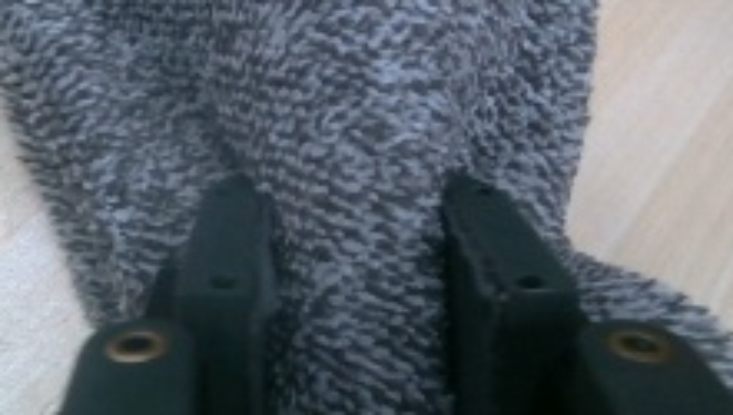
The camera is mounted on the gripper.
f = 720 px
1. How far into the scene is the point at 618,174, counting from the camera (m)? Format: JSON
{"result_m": 0.153}
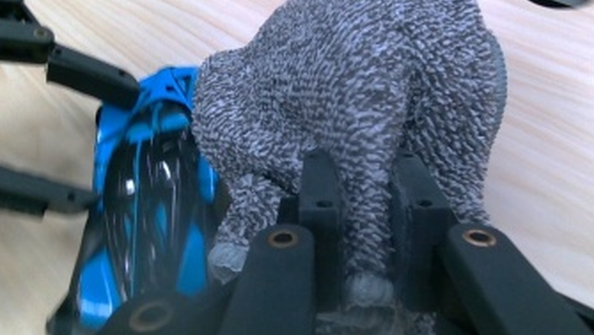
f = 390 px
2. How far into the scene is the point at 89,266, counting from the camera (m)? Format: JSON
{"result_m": 0.162}
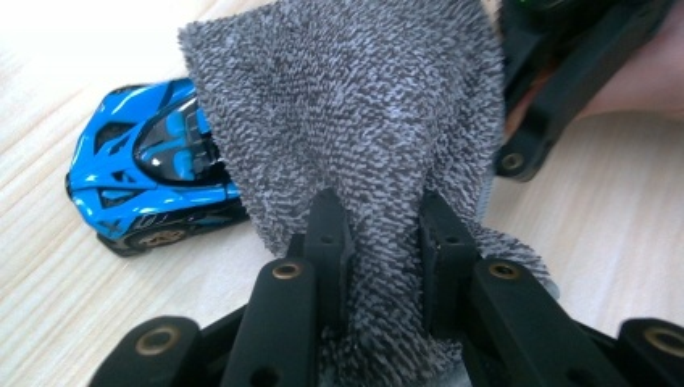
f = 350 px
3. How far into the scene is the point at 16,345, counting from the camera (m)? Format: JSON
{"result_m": 0.135}
